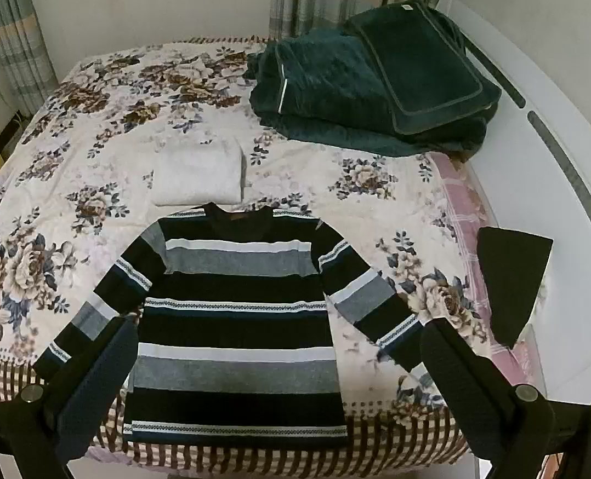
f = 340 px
In camera coordinates, the point at x=529, y=347 has a depth of 30 inches.
The point at x=563, y=237 appears at a camera distance of 28 inches.
The distance between the lens and the point at x=502, y=237 is 34 inches.
The camera's distance to the point at x=560, y=238 comes out to 29 inches.
Measured from the camera, the point at x=323, y=188 is 39 inches away.
The camera depth at the point at x=174, y=397 is 24 inches.
From the viewpoint of this photo, the point at x=364, y=392 is 26 inches away.
